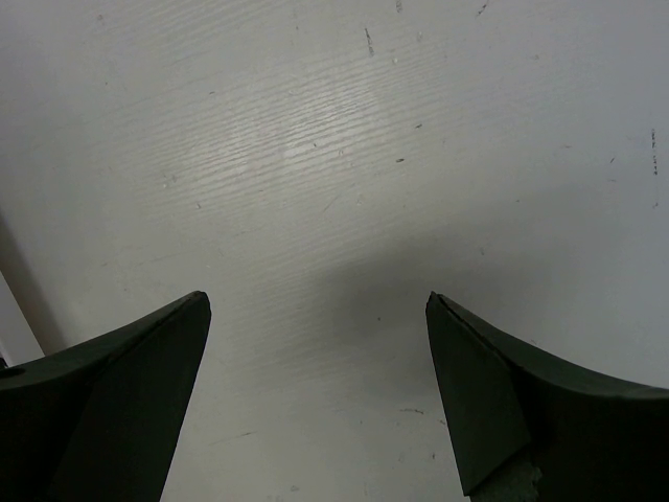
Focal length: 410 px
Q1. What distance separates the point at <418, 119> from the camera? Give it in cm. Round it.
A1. 24 centimetres

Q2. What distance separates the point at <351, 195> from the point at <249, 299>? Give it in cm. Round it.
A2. 9 centimetres

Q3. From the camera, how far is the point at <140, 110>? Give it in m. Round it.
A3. 0.25 metres

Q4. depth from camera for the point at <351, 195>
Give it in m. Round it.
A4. 0.25 metres

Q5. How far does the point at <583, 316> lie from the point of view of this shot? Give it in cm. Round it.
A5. 25 centimetres

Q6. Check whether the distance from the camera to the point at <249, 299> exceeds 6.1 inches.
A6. yep

